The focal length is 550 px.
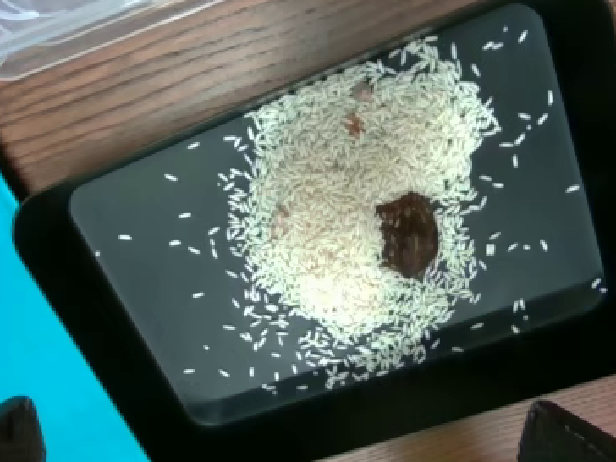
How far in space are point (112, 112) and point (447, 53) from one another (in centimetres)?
16.4

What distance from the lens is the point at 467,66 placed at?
258 mm

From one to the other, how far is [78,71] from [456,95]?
0.597ft

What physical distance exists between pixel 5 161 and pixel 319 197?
164mm

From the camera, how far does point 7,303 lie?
0.996 feet

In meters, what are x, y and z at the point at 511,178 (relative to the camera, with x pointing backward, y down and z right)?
(-0.277, -0.026, 0.101)

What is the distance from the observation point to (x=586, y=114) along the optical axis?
10.12 inches

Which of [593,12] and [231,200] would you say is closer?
[593,12]

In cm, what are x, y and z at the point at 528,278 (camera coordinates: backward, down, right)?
(-29.8, 2.5, 11.7)

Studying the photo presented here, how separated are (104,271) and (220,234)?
7.0 centimetres

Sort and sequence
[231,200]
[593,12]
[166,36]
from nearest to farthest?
1. [593,12]
2. [166,36]
3. [231,200]

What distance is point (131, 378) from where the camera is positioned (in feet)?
0.99

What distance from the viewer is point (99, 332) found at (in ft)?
0.94

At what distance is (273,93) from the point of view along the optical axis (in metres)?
0.26

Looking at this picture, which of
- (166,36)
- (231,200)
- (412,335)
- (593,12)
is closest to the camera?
(593,12)

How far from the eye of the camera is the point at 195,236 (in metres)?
0.29

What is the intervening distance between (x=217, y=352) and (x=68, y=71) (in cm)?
17.1

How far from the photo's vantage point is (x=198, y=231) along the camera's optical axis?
288 mm

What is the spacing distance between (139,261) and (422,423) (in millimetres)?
173

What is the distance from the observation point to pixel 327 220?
0.928 feet

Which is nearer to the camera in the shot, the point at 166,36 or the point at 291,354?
the point at 166,36

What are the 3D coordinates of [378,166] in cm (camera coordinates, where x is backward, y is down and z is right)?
(-27.3, -3.2, 3.4)
